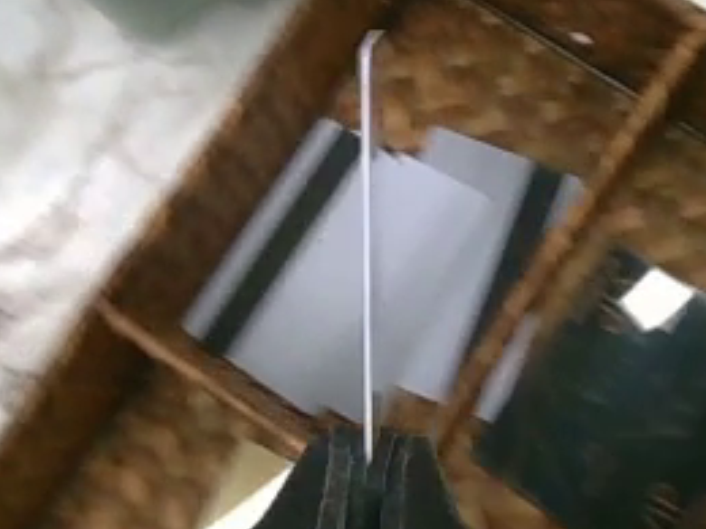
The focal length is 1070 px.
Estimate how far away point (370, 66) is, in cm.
35.5
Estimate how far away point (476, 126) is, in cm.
35.6
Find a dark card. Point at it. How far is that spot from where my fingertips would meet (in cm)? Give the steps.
Where the fingertips would meet: at (376, 462), depth ≈ 14.9 cm
Dark card: at (623, 424), depth ≈ 34.1 cm
Forward = object depth − fingertip depth = 34.1 − 14.9 = 19.2 cm
Right of the fingertips ≈ 7.0 cm
Down from the fingertips ≈ 1.2 cm
Distance = √(forward² + right² + down²) = √(19.2² + 7.0² + 1.2²) = 20.5 cm
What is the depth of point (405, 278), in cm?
35.0
